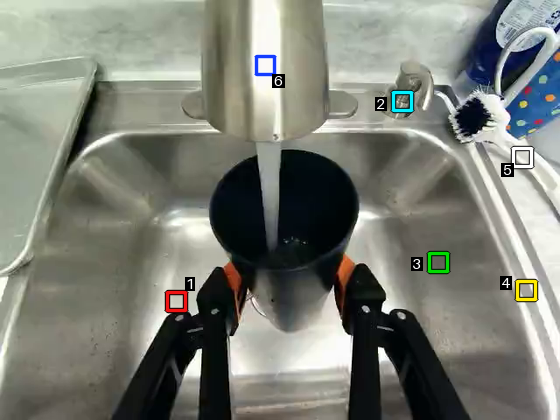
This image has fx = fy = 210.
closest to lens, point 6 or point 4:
point 6
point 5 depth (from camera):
28.1 cm
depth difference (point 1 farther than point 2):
8.1 cm
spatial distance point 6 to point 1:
43.1 cm
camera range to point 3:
33.4 cm
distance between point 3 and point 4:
11.1 cm
